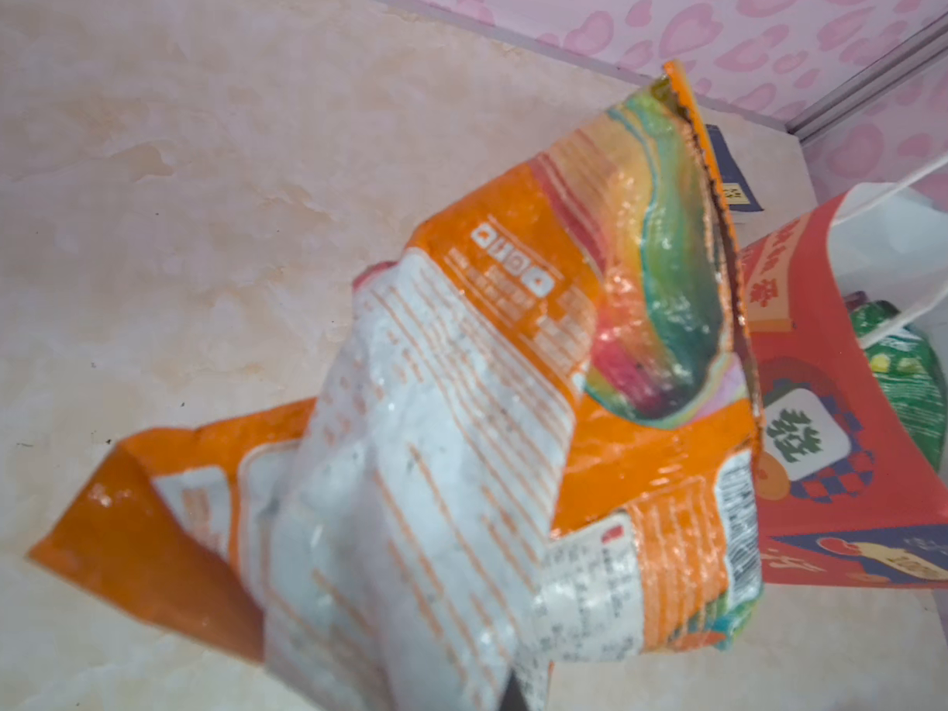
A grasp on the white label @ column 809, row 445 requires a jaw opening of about 1.3 inches.
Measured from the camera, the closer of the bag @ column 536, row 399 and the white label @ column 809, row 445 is the bag.
